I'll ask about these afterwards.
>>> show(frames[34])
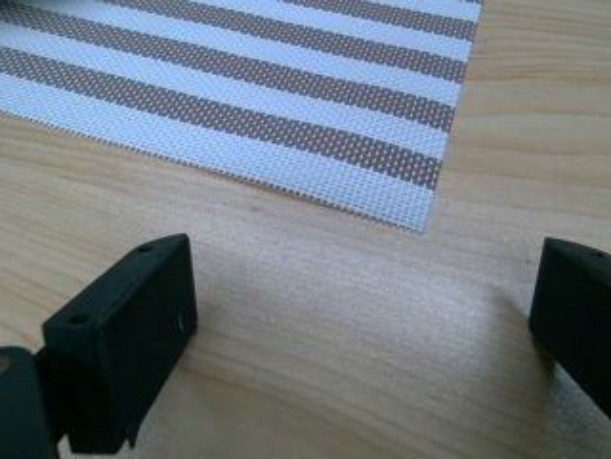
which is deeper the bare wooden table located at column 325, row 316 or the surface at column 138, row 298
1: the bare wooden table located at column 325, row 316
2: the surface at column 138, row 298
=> 1
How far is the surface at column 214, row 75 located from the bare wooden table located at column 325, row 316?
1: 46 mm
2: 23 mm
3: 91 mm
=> 3
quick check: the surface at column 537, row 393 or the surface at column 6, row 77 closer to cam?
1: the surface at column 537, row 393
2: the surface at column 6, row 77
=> 1
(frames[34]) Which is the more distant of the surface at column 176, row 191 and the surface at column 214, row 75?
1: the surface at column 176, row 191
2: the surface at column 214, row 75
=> 2
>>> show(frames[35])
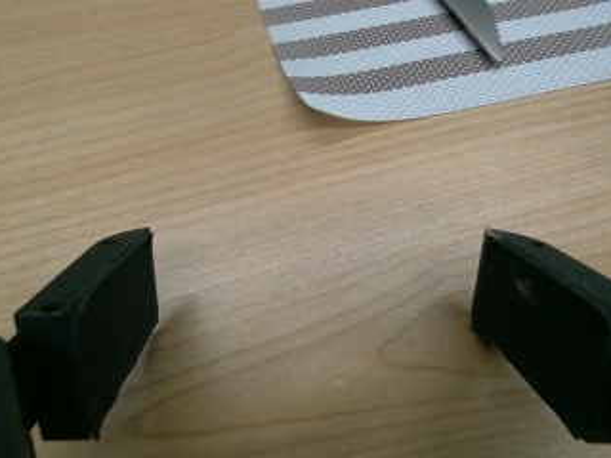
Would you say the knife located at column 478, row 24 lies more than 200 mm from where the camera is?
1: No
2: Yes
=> 1
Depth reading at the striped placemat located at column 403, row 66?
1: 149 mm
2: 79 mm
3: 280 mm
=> 1
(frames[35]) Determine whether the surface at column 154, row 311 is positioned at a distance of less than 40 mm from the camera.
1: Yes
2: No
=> 2
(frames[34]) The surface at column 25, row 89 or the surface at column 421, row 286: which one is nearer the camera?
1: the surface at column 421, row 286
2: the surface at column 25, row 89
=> 1
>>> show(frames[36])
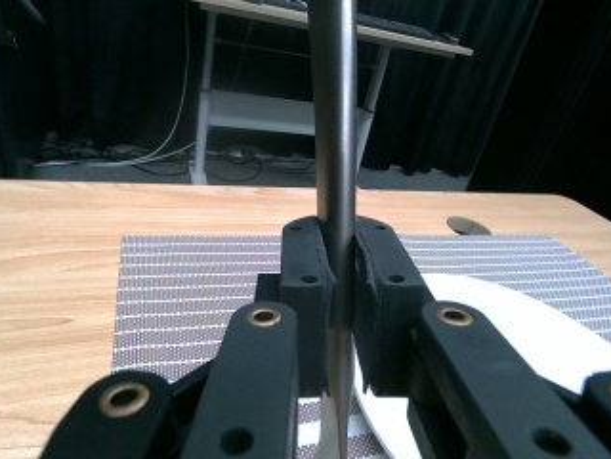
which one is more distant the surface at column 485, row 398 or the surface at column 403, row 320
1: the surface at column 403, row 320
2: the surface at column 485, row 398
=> 1
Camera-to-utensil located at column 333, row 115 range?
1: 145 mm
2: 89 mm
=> 2
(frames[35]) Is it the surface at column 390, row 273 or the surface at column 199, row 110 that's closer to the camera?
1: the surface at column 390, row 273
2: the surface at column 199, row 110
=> 1
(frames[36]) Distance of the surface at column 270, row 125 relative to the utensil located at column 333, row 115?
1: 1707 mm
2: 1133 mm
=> 1
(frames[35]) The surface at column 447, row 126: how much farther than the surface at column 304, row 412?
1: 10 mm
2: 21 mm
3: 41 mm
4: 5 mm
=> 3
